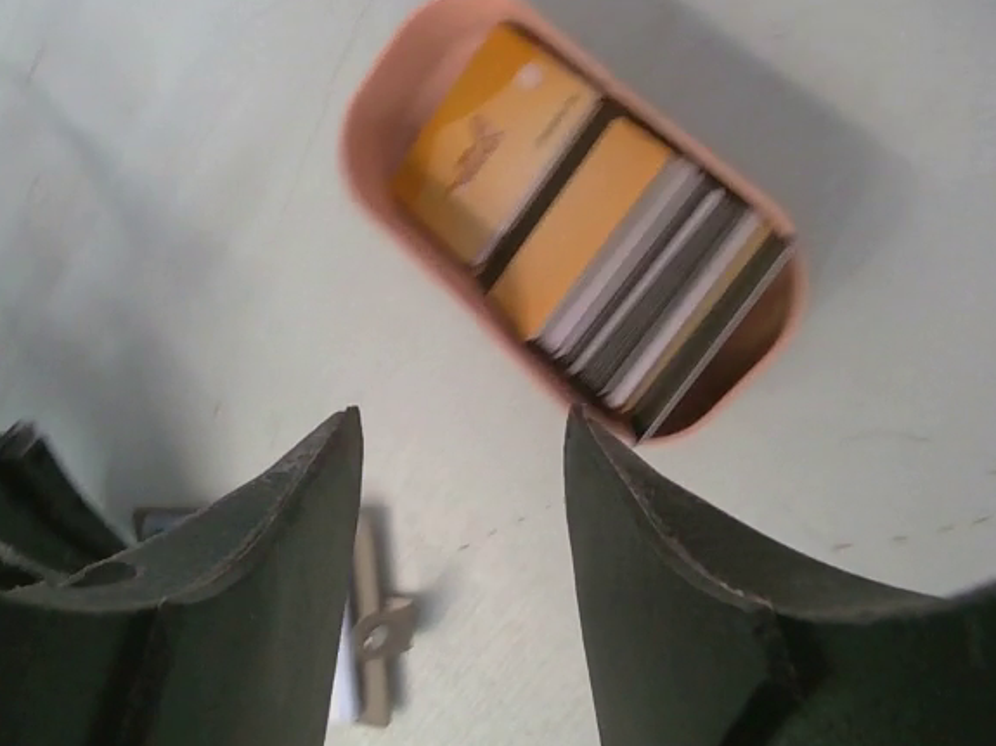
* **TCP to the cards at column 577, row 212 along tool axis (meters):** 0.14
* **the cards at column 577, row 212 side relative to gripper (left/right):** right
